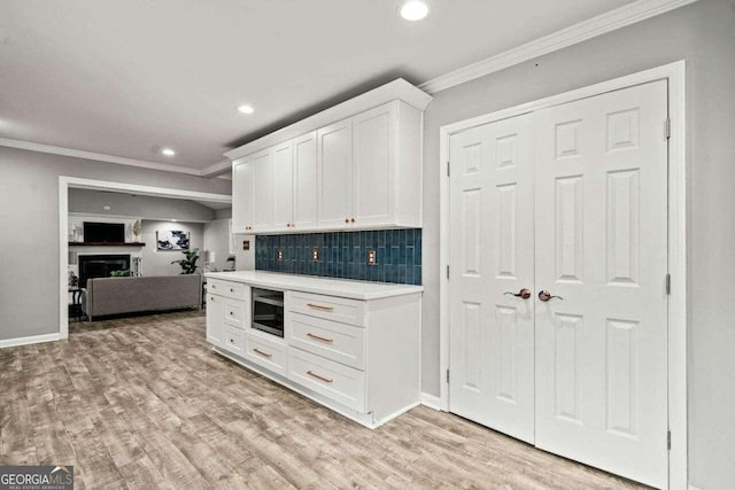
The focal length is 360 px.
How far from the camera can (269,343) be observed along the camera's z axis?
325 centimetres

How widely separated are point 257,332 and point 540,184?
2.76 meters

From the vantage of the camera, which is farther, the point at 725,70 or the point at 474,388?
the point at 474,388

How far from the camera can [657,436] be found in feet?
6.04

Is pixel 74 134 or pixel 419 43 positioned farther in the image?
pixel 74 134

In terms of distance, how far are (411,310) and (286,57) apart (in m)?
2.06

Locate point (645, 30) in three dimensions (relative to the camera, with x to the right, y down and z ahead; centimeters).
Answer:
(150, -116, 192)

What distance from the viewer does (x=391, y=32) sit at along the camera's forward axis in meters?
2.17

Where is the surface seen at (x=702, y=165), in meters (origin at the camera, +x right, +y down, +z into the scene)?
(1.65, -0.39, 1.75)

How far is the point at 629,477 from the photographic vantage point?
6.25 feet

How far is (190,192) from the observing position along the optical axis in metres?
5.99

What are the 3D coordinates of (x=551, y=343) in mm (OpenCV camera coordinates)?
(1124, 602, 2166)

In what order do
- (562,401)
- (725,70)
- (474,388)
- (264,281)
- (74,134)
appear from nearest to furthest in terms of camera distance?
1. (725,70)
2. (562,401)
3. (474,388)
4. (264,281)
5. (74,134)

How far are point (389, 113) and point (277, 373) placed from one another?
2432 mm

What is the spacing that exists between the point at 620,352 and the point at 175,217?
11.3 meters

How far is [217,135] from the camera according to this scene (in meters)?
4.22

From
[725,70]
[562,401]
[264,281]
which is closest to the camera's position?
[725,70]

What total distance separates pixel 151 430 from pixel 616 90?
3570 millimetres

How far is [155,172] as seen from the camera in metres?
5.61

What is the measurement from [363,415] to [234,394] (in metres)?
1.22

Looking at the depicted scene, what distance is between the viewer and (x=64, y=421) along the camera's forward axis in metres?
2.52

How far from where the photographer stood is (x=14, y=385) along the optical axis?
3.20m
